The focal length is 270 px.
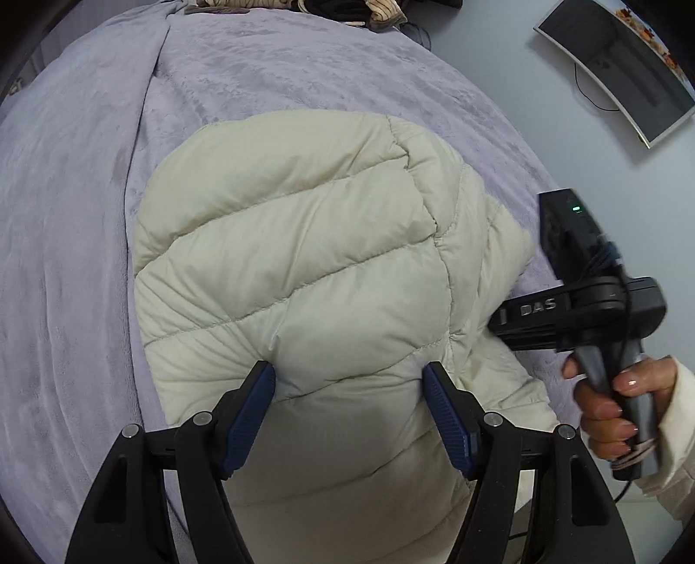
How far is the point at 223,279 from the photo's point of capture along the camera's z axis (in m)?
0.094

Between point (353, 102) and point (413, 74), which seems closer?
point (353, 102)

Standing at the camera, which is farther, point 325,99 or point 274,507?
point 325,99

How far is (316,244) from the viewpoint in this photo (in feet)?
0.303

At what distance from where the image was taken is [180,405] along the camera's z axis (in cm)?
9.8

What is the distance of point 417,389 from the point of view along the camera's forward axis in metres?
0.105

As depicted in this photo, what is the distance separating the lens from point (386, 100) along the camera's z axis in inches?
12.83

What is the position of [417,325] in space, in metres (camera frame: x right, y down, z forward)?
(0.025, 0.011, 0.099)

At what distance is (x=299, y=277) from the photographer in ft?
0.312

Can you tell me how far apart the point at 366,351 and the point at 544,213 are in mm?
161

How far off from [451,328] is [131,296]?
226 mm

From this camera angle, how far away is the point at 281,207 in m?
0.095

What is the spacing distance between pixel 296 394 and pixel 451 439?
0.063m

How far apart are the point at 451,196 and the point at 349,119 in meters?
0.056

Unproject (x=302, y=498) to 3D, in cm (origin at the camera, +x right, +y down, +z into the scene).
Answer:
(-2.0, 8.5, 8.8)

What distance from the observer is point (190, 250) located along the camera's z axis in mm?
95
